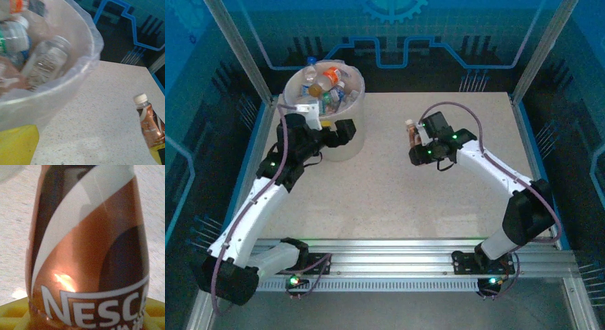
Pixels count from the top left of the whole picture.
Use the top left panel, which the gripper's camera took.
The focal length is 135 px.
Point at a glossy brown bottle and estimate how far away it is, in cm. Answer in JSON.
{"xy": [150, 121], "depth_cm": 30.7}
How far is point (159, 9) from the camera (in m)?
0.573
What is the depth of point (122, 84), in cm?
67.3
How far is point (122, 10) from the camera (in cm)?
52.4
